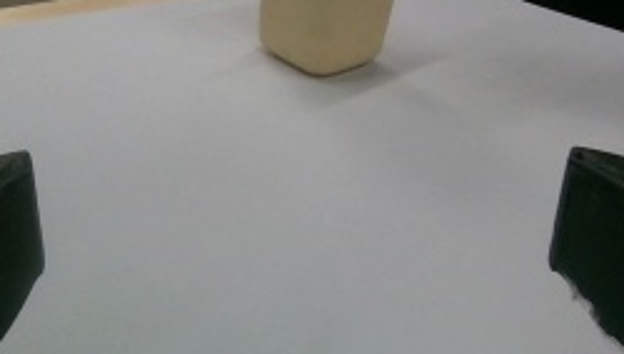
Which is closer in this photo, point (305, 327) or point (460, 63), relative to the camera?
point (305, 327)

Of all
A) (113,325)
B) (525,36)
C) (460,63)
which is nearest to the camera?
(113,325)

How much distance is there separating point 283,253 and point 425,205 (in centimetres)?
9.0

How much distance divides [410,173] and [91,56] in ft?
0.816

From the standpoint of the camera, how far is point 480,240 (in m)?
0.289

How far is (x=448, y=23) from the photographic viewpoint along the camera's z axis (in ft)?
1.836

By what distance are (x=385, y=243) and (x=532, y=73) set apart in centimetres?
27.9

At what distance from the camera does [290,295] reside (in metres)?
0.237

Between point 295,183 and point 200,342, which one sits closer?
point 200,342

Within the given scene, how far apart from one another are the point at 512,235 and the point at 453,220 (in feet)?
0.099

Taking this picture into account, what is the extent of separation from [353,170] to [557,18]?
418 mm

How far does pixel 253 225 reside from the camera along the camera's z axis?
26.9 cm

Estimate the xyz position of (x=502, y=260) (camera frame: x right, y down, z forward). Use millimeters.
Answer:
(91, 40, 279)

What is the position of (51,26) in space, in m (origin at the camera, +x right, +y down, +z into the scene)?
(-0.218, -0.126, 0.422)

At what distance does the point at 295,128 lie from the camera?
1.145 ft

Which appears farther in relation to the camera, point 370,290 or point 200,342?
point 370,290

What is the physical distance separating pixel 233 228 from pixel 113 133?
107 millimetres

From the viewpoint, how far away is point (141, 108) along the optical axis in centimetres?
34.1

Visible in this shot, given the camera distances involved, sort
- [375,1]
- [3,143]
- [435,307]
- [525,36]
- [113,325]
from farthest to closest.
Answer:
1. [525,36]
2. [375,1]
3. [3,143]
4. [435,307]
5. [113,325]

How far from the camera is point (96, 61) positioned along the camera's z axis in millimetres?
385

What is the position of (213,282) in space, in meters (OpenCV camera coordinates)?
(-0.043, 0.046, 0.235)

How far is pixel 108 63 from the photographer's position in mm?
383

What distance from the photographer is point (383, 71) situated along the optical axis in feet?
1.443
